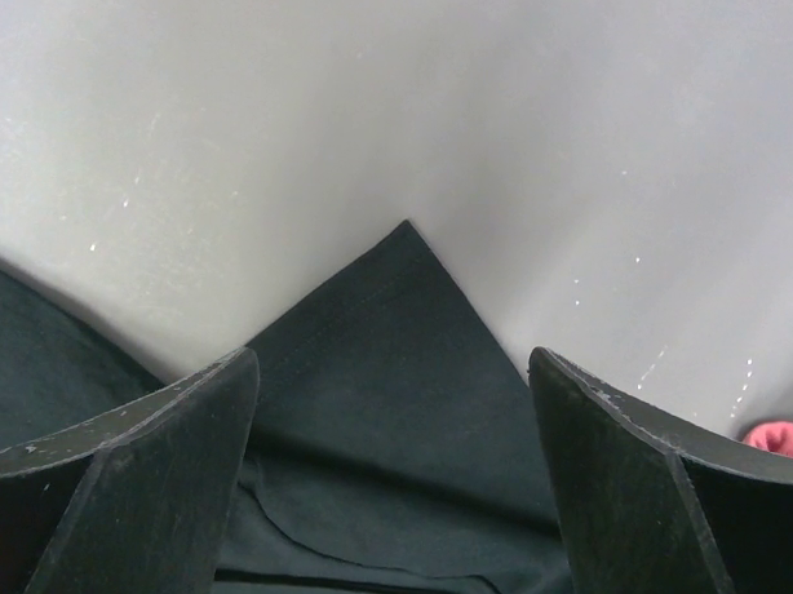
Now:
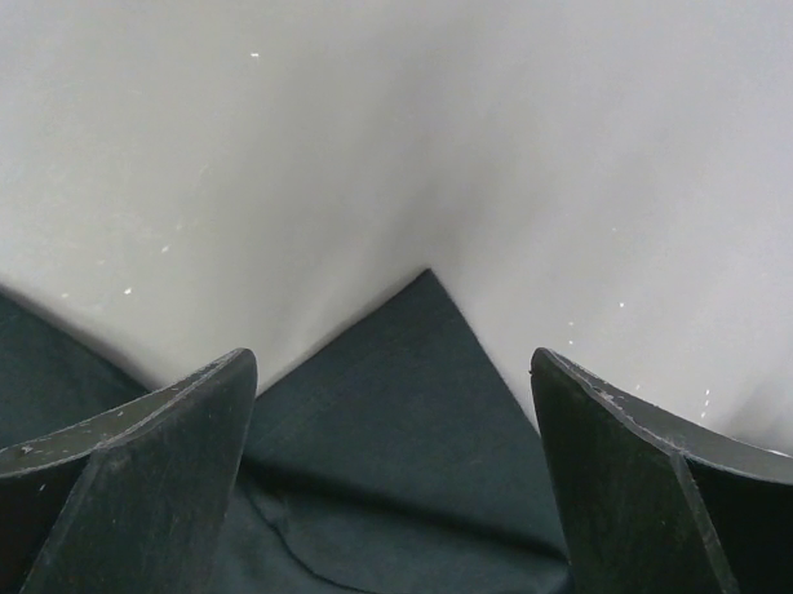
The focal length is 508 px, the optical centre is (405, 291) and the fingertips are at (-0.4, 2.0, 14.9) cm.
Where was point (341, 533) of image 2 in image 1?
[320, 501]
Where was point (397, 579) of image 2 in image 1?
[383, 551]
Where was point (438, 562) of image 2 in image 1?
[429, 536]
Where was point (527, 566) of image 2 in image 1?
[530, 546]
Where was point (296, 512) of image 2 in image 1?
[271, 475]
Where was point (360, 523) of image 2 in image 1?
[341, 491]
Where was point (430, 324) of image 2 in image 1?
[410, 279]
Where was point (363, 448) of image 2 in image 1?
[344, 413]
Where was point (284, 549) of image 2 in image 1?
[261, 513]
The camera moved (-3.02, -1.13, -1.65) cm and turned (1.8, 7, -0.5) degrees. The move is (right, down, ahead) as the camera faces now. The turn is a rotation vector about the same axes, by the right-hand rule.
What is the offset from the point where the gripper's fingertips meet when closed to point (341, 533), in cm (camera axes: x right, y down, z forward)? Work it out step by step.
Same point in image 1: (320, 501)
Lens distortion: small
Corrected for the turn = (320, 501) rotated by (-1.8, -7, 0.5) degrees = (251, 525)
Parallax in x = 251 - 341 = -90 px
Pixels from centre = 251 - 405 = -154 px
Depth = (focal length * move right - pixels from centre * move ahead) / parallax = (508 * (-3.02) - (-154) * (-1.65)) / (-90) = (-1534.16 - 254.1) / (-90) = -1788.26 / (-90) = 19.9 cm
Right of the camera ~ -2.5 cm
Down from the camera ~ 9.6 cm
From the fingertips = (right, down, depth) - fingertips = (-2.5, 9.6, 19.9) - (-0.4, 2.0, 14.9) = (-2.1, 7.6, 5.0) cm
Is that point where the fingertips would close? no
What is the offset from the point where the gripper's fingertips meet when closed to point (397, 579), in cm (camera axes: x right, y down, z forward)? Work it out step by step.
Same point in image 1: (383, 551)
Lens distortion: small
Corrected for the turn = (383, 551) rotated by (-1.8, -7, 0.5) degrees = (317, 575)
Parallax in x = 317 - 397 = -80 px
Pixels from centre = 317 - 405 = -88 px
Depth = (focal length * move right - pixels from centre * move ahead) / parallax = (508 * (-3.02) - (-88) * (-1.65)) / (-80) = (-1534.16 - 145.2) / (-80) = -1679.36 / (-80) = 21.0 cm
Right of the camera ~ -0.3 cm
Down from the camera ~ 12.1 cm
From the fingertips = (right, down, depth) - fingertips = (-0.3, 12.1, 21.0) - (-0.4, 2.0, 14.9) = (0.1, 10.1, 6.1) cm
Is that point where the fingertips would close? no
